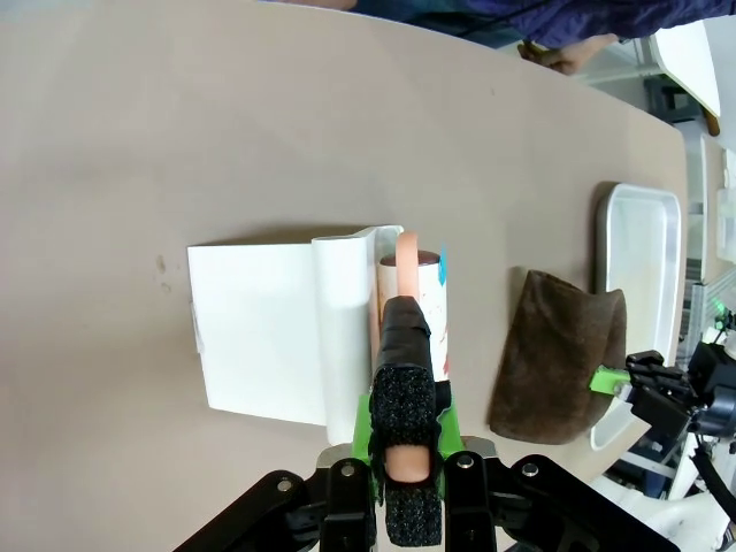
Prompt: How much distance separates the camera from the smooth white sheet near (259, 335)? Report lengths in mm.
Response: Looks like 223 millimeters.

Prompt: What's the depth of pixel (18, 370) in this frame? Report lengths in mm.
Response: Its depth is about 182 millimeters.

Prompt: Which is farther from the spot the photo was taken from, pixel (412, 324) or pixel (475, 337)?
Response: Looks like pixel (475, 337).

Prompt: Would pixel (335, 248) be more than 300 millimeters from the camera in this shot?
Response: No.

Prompt: If I drew a straight line from the smooth white sheet near (259, 335) to pixel (257, 197), how long would it be? Report lengths in mm.
Response: Close to 86 millimeters.

